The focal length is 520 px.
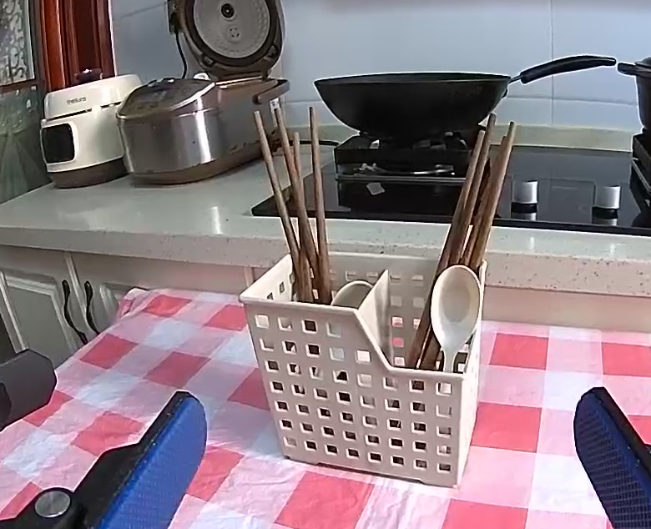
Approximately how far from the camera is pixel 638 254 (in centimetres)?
44.9

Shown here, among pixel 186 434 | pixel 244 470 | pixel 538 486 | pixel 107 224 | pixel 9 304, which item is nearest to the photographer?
pixel 186 434

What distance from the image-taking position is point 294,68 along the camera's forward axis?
1.144 metres

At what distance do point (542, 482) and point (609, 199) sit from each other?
0.354 metres

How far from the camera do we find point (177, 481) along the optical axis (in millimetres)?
105

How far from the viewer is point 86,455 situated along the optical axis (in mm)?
412

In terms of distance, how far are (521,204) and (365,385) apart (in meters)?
0.379

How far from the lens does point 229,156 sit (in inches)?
37.00

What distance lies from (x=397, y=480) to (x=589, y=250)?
0.299 metres

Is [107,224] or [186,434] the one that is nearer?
[186,434]

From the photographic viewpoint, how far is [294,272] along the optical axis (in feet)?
1.304

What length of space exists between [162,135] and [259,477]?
2.226 ft

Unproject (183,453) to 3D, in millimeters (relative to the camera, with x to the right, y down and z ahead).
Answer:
(-33, 42, 108)

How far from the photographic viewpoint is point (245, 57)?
1.090 m

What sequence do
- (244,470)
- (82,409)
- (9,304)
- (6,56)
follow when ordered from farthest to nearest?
(6,56)
(9,304)
(82,409)
(244,470)

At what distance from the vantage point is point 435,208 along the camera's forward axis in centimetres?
63.7

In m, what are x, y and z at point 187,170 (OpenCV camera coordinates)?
(-0.252, -0.168, 0.903)

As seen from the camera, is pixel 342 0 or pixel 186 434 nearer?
pixel 186 434

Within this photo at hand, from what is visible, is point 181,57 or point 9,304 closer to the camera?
point 9,304

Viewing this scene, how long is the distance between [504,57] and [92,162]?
2.933 ft

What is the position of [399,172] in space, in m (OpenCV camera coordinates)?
(0.108, -0.137, 0.751)

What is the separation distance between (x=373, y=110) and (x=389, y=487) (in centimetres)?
53.2

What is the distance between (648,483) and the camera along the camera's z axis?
0.075m
